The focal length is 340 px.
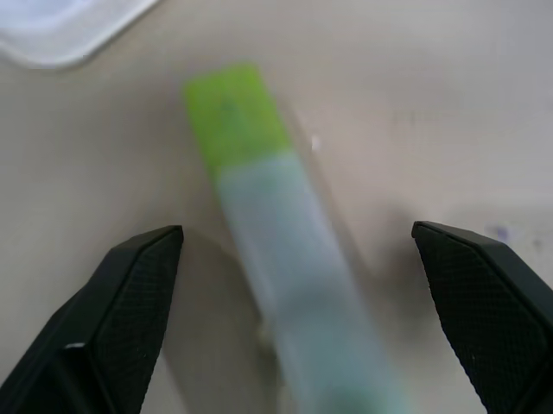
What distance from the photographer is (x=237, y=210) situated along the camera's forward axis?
91 millimetres

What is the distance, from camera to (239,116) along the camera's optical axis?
98mm

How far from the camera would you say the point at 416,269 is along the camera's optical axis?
10.5 centimetres

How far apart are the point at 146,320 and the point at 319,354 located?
40 mm

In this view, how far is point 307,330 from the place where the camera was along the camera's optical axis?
0.271 feet

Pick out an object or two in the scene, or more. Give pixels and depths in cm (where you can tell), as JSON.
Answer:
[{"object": "pencil case", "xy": [60, 26]}, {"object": "green-capped marker", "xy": [285, 259], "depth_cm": 8.8}]

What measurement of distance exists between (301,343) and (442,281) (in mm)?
39

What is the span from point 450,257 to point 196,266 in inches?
2.69

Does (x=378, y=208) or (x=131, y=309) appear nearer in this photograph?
(x=131, y=309)

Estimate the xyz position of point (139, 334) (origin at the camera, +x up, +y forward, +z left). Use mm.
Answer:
(-26, 70, 27)

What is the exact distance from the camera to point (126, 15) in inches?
4.71

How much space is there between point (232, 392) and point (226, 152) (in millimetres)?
65

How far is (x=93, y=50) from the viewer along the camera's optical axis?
117 mm

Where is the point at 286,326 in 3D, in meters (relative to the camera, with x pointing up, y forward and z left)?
(-0.029, 0.083, -0.004)

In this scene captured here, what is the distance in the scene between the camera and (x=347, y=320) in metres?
0.085

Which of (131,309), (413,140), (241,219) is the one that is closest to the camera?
(131,309)

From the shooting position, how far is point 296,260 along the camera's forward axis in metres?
0.088

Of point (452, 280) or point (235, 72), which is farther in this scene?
point (235, 72)
